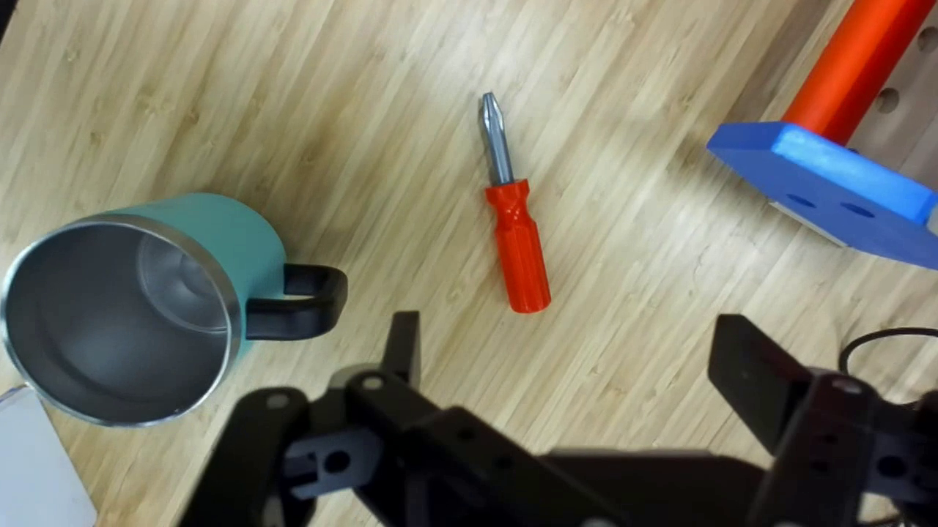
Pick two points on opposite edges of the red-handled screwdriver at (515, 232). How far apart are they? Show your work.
Physical span ~ 13.0 cm
Endpoints: (486, 93), (532, 313)
Span in pixels = sqrt((532 - 486)**2 + (313 - 93)**2) = 225 px
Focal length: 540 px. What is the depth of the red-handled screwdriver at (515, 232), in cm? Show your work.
Depth = focal length * physical span / span in pixels = 540 * 13.0 / 225 = 31.2 cm
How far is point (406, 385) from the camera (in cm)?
11.4
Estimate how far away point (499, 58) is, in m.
0.305
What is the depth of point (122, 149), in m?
0.297
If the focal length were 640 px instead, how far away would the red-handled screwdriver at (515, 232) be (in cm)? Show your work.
Depth = focal length * physical span / span in pixels = 640 * 13.0 / 225 = 37.0 cm
